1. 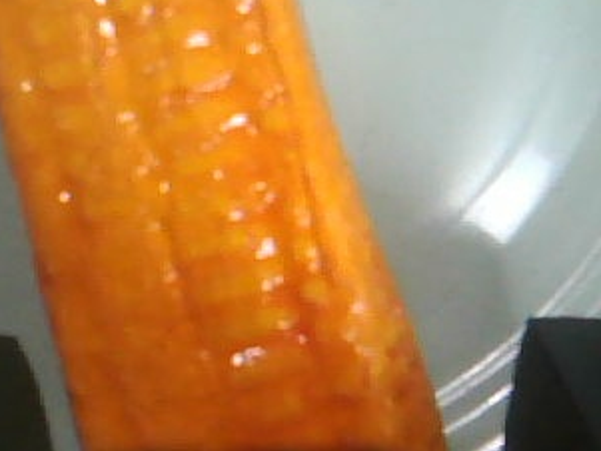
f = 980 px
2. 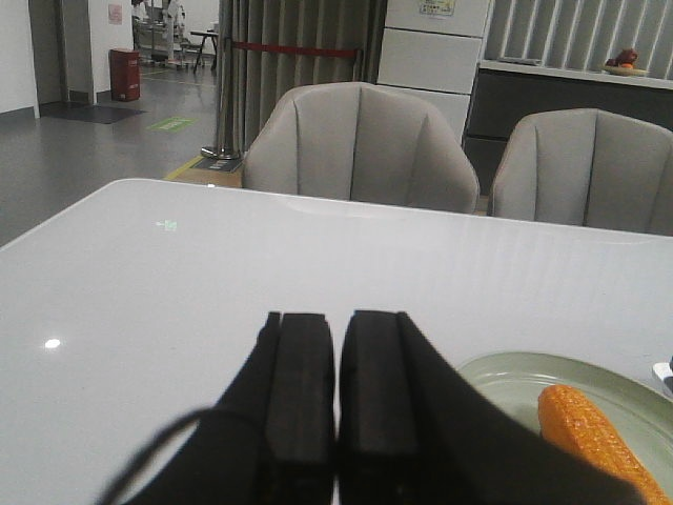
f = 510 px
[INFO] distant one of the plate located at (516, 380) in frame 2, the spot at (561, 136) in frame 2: the spot at (561, 136) in frame 2
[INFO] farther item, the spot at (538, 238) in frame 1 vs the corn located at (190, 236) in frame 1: the spot at (538, 238) in frame 1
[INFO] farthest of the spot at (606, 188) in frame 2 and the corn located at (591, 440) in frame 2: the spot at (606, 188) in frame 2
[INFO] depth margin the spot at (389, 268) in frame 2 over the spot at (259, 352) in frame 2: 54.5 centimeters
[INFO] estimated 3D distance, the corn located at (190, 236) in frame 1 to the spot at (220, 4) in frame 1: 2.3 centimeters
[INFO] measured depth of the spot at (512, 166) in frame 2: 108.6 centimeters
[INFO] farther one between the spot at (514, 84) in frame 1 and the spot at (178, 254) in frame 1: the spot at (514, 84) in frame 1
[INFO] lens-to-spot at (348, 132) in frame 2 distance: 113.8 centimeters
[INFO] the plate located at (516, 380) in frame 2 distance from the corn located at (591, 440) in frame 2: 10.0 centimeters
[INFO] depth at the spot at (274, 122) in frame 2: 106.3 centimeters
